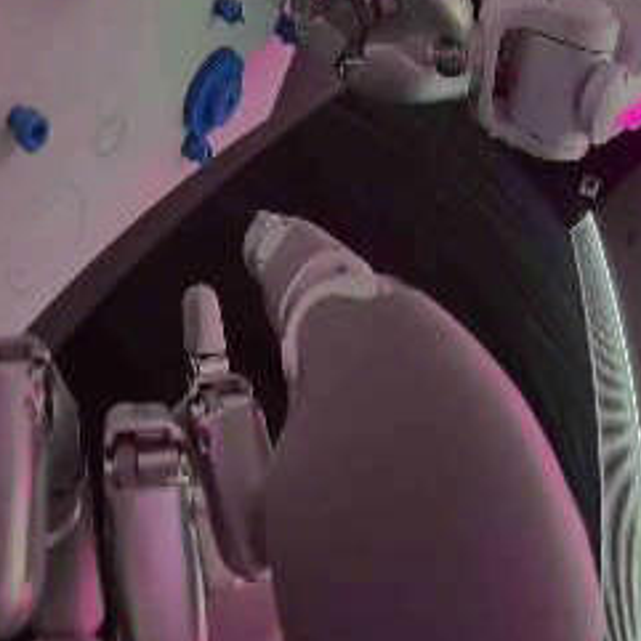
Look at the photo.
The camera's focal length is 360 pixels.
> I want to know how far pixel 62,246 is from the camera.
19.0 cm
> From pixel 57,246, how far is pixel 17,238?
3.9 cm
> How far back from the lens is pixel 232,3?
19.2 cm
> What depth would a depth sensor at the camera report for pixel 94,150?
17.4 cm
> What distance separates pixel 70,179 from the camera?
16.7 cm
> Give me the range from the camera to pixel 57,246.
18.5 cm
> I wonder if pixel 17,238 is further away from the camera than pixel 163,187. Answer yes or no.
no
